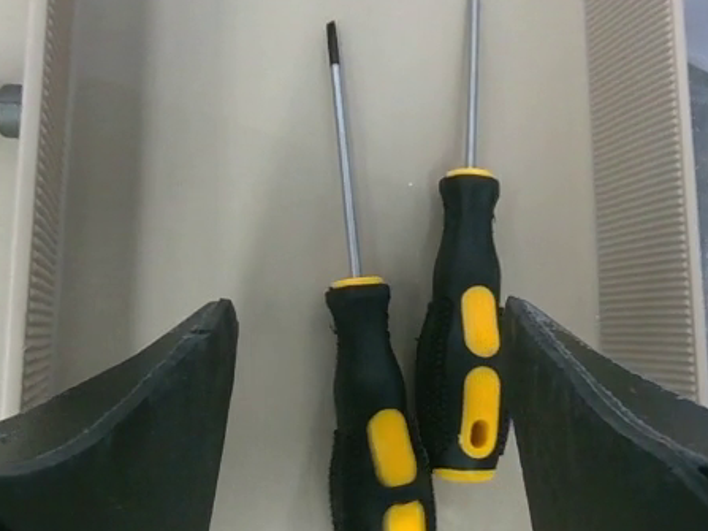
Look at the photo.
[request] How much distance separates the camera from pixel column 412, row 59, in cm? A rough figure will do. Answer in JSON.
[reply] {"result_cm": 20}
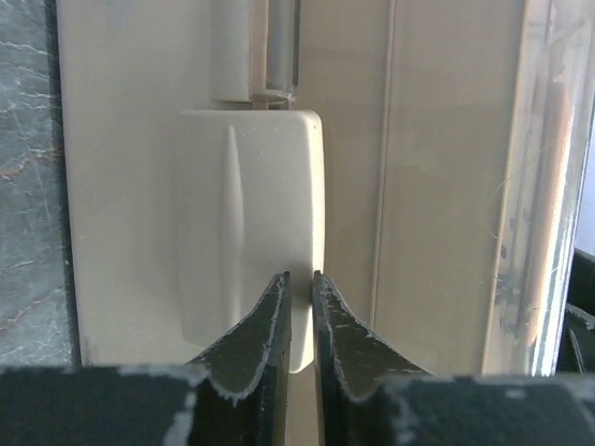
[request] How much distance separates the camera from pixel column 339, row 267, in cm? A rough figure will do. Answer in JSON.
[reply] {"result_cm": 20}
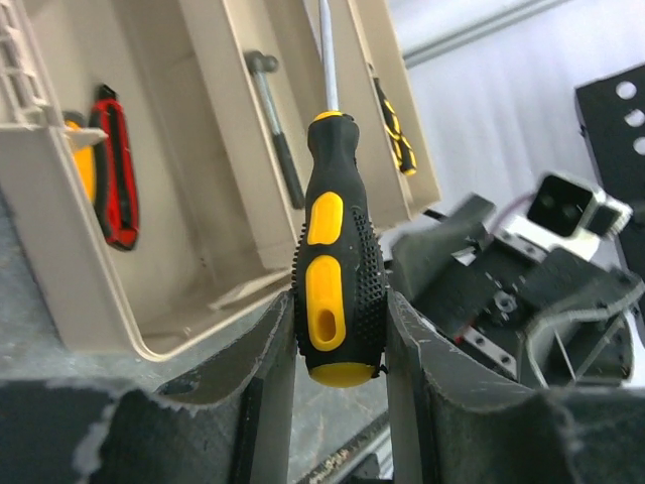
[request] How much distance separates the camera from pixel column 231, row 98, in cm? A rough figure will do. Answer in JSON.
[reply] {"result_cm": 38}
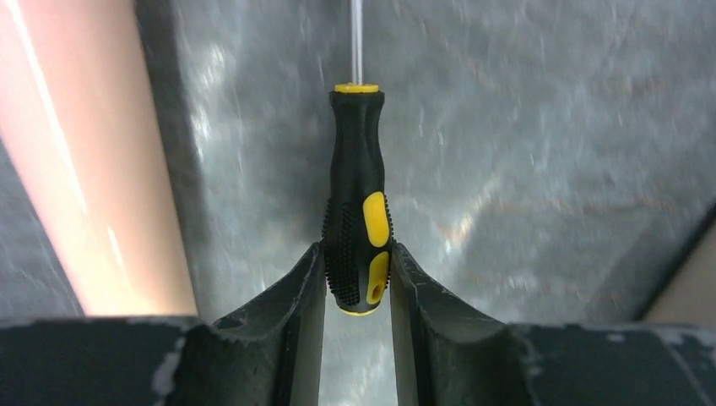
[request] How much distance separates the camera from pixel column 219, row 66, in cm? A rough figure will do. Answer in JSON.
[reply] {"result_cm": 12}
